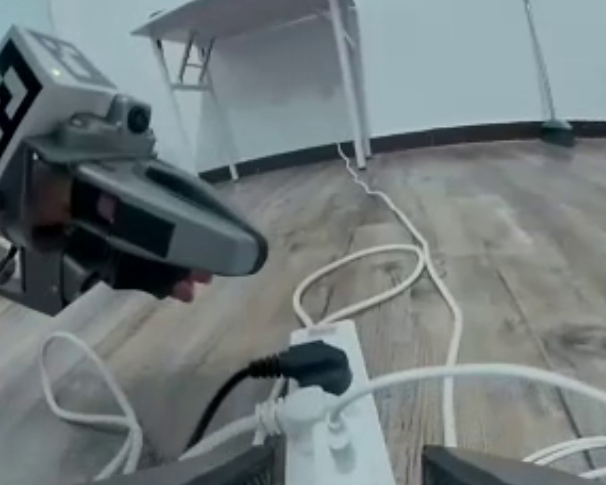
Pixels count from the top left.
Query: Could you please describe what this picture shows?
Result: A white power strip with black and white plugs and cords lies on a wood-look floor, with a grey and black gripper device at the left and a white table by the wall behind.
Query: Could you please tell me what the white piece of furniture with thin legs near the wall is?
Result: It appears to be a table.
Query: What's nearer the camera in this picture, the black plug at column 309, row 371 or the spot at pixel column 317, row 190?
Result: black plug at column 309, row 371
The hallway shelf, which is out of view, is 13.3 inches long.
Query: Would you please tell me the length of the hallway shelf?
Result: The hallway shelf is 13.3 inches long.
